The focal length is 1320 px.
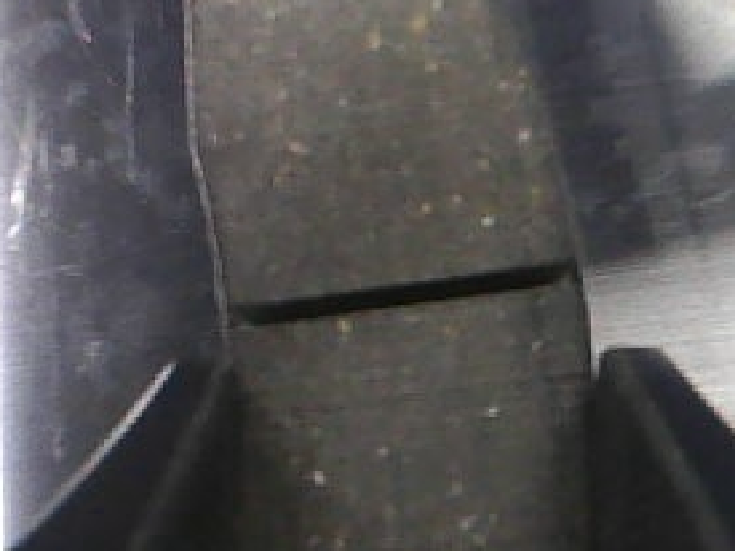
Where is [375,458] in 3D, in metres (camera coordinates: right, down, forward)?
(0.001, 0.017, 0.126)

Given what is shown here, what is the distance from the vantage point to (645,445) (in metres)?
0.102

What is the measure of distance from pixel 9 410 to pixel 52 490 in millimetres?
16

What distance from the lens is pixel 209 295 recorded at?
0.257 metres

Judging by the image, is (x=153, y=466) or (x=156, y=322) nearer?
(x=153, y=466)

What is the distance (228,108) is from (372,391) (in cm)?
3.0

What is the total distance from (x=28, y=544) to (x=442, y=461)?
0.046m

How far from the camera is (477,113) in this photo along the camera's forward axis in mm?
124

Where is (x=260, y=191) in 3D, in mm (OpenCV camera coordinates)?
(-10, -8, 127)

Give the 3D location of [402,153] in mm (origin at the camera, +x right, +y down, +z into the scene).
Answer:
(3, -11, 125)

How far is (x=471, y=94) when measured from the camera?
12.4 cm

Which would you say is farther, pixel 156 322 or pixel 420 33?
pixel 156 322

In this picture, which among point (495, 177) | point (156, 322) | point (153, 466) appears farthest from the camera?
point (156, 322)

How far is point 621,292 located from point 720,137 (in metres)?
0.039

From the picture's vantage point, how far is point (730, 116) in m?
0.262

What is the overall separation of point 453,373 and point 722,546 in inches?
1.64

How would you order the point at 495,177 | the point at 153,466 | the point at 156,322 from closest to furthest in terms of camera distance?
the point at 153,466, the point at 495,177, the point at 156,322

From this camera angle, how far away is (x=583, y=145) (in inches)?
10.20

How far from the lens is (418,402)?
4.95 inches

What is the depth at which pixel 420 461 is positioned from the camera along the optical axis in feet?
0.412

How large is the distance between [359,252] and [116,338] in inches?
5.20

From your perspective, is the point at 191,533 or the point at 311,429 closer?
the point at 191,533

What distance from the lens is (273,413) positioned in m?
0.128
